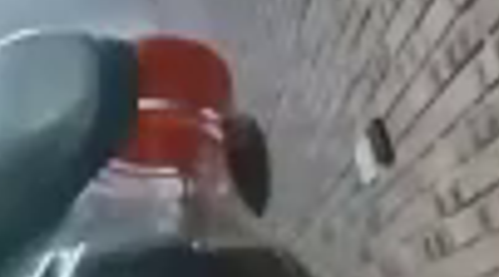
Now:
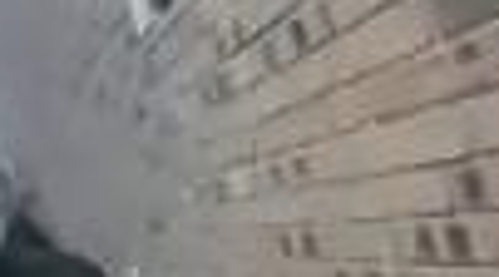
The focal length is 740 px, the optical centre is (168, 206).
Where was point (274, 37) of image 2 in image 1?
[487, 203]
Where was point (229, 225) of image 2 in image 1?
out of view
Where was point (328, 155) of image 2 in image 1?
out of view
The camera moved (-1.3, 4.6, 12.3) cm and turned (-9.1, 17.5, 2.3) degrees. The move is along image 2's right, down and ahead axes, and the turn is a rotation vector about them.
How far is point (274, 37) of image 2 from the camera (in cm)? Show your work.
Match in image 1: (487, 203)
Lens distortion: too large to triangulate
Depth by eye ≈ 105.9 cm
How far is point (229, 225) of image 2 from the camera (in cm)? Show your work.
Match in image 1: out of view, so can't triangulate
Depth by eye ≈ 150.4 cm
